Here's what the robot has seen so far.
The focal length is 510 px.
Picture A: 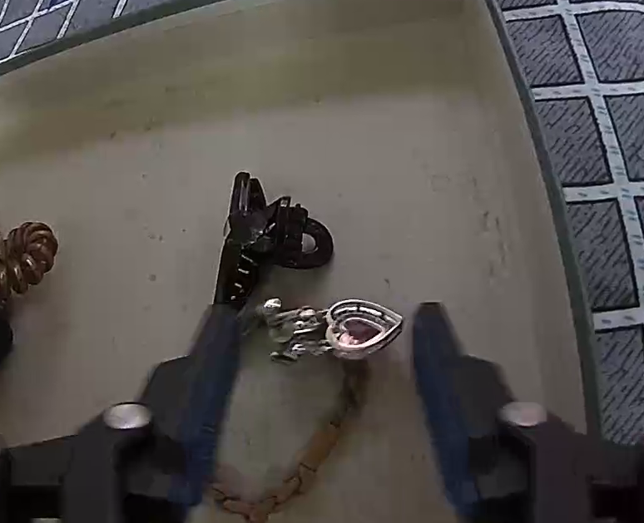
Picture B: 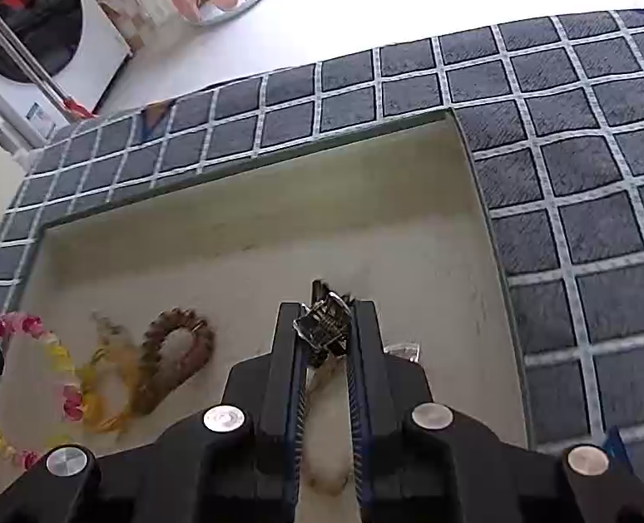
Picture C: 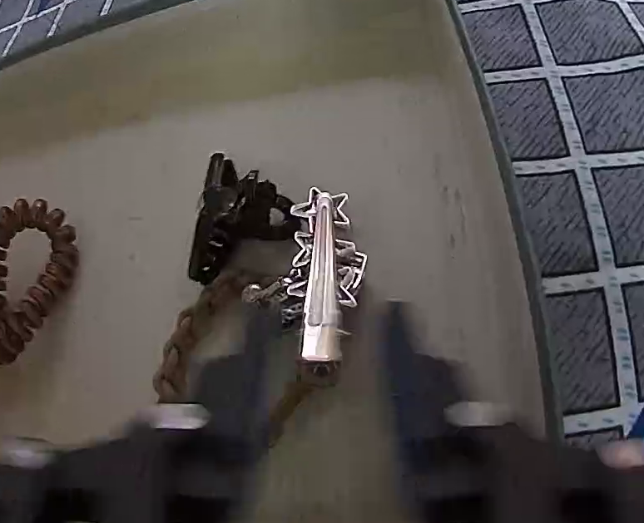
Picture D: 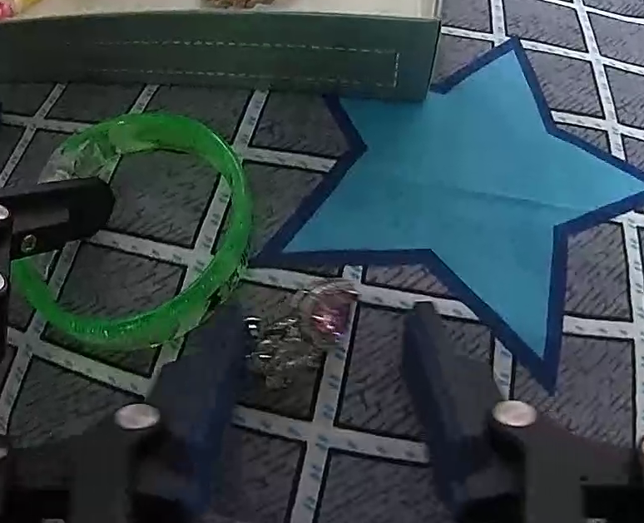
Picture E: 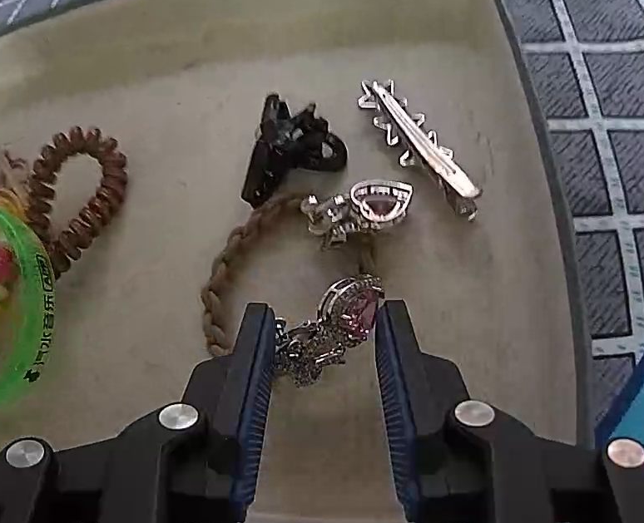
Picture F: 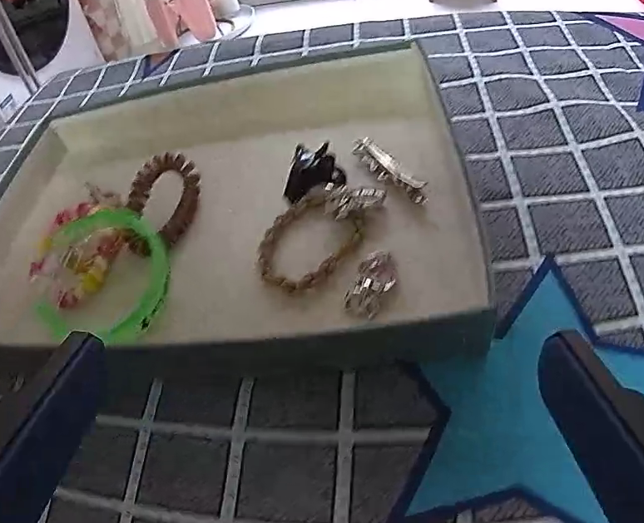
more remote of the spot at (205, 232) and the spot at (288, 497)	The spot at (205, 232).
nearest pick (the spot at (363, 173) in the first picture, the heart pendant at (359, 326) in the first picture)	The heart pendant at (359, 326) in the first picture.
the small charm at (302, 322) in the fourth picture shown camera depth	13cm.
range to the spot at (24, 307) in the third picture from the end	14cm.
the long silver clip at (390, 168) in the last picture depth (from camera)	27cm.
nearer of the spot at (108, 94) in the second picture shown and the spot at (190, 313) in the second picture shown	The spot at (190, 313) in the second picture shown.
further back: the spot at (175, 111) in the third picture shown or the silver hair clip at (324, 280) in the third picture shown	The spot at (175, 111) in the third picture shown.
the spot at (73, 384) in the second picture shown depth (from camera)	20cm.
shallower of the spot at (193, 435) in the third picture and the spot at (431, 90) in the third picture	The spot at (193, 435) in the third picture.
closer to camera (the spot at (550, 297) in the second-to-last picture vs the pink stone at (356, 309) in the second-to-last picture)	The spot at (550, 297) in the second-to-last picture.
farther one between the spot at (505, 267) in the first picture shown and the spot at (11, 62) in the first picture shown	The spot at (11, 62) in the first picture shown.
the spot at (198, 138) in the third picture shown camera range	18cm.
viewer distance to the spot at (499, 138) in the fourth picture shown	16cm.
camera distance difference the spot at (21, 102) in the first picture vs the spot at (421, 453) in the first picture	8cm.
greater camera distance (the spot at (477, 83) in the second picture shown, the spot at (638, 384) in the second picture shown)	The spot at (477, 83) in the second picture shown.
